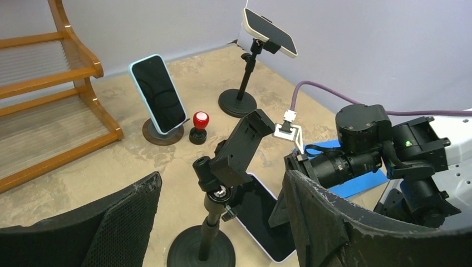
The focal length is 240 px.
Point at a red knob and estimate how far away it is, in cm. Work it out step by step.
Pixel: (200, 117)
Endpoints: (201, 111), (201, 129)
Span in pixels = 129 − 111 = 18 px
Actual span ≈ 3.9 cm
Distance = focal length × actual span ÷ span in pixels = 240 × 3.9 ÷ 18 = 52.0 cm
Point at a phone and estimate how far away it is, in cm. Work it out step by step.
Pixel: (148, 69)
Endpoints: (143, 58), (174, 128)
Span in pixels = √((174 − 143)² + (128 − 58)²) = 77 px
Actual span ≈ 14.8 cm
Distance = focal length × actual span ÷ span in pixels = 240 × 14.8 ÷ 77 = 46.1 cm
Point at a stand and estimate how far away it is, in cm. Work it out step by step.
Pixel: (160, 139)
Endpoints: (142, 129), (181, 137)
Span in pixels = √((181 − 142)² + (137 − 129)²) = 40 px
Actual span ≈ 9.0 cm
Distance = focal length × actual span ÷ span in pixels = 240 × 9.0 ÷ 40 = 54.0 cm
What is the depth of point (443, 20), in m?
0.55
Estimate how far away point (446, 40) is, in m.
0.56
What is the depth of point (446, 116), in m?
0.34
